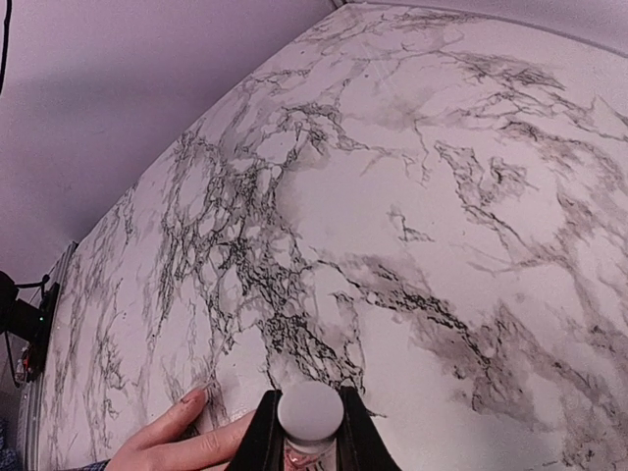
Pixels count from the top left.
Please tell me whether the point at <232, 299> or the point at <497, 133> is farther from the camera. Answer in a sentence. The more distant is the point at <232, 299>.
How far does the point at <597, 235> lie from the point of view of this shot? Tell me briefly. Somewhere near 115 millimetres.
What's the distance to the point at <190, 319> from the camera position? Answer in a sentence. It's 240 millimetres away.
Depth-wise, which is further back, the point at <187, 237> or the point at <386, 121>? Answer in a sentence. The farther one is the point at <187, 237>.
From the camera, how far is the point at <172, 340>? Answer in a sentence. The camera is 240 millimetres from the point at <172, 340>.
